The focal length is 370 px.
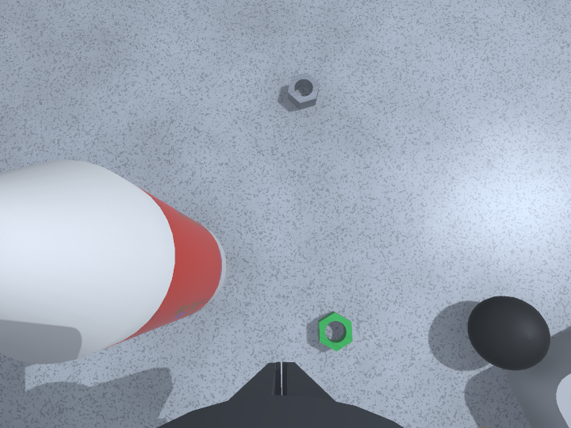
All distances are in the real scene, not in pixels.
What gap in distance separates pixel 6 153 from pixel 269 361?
0.728 feet

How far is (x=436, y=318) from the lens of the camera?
22.8 centimetres

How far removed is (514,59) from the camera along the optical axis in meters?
0.257

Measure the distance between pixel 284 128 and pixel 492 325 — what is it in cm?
17.0

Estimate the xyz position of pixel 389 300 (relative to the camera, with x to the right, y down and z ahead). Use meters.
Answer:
(0.065, 0.054, 0.230)

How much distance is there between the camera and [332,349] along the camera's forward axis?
0.740 ft

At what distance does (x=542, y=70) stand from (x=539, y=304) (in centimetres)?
15.9

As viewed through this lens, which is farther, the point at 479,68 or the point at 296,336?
the point at 479,68

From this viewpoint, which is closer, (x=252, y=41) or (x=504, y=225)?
(x=504, y=225)

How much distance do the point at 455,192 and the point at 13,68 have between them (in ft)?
1.034

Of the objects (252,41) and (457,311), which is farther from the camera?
(252,41)

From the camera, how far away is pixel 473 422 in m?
0.218

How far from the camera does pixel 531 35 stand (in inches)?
10.23

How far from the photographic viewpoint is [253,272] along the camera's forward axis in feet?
0.767

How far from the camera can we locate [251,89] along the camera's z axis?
0.835ft

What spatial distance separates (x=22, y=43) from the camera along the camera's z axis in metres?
0.262

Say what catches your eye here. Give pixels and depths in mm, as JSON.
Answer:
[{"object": "ball", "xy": [508, 333], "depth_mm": 190}, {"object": "bottle", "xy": [94, 261], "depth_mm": 93}, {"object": "nut", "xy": [339, 342], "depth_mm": 218}]

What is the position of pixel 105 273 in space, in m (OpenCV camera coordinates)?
(-0.047, 0.015, 0.095)
